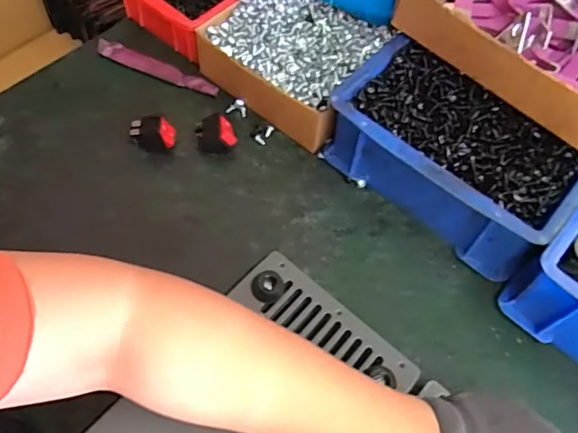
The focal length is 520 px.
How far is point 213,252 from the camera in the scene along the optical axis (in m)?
0.442

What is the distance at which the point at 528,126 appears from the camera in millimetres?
448

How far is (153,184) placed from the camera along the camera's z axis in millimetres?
476

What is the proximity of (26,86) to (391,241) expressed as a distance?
1.281 feet

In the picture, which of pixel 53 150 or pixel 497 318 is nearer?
pixel 497 318

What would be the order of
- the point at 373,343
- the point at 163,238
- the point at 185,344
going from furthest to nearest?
the point at 163,238
the point at 373,343
the point at 185,344

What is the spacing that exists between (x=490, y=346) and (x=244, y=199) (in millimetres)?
240

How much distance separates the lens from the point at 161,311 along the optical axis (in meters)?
0.290

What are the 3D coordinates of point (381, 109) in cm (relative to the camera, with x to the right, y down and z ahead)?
(7.9, -9.2, 44.5)

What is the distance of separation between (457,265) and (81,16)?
0.663m

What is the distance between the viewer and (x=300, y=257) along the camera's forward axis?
44.8 cm

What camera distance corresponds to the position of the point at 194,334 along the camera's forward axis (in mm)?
290

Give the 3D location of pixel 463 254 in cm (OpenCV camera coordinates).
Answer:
(14.9, 3.2, 44.6)

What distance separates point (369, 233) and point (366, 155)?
0.228 ft

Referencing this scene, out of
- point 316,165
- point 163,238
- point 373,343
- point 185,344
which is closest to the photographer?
point 185,344

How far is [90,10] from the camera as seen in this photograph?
77.8 cm

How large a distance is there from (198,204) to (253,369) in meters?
0.210

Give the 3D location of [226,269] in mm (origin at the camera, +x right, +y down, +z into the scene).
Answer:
(-52, 44, 433)

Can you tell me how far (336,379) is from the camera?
0.309m

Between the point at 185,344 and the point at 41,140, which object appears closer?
the point at 185,344

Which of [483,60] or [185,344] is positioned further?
[483,60]

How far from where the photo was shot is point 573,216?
0.386 meters

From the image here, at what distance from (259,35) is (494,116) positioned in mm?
236
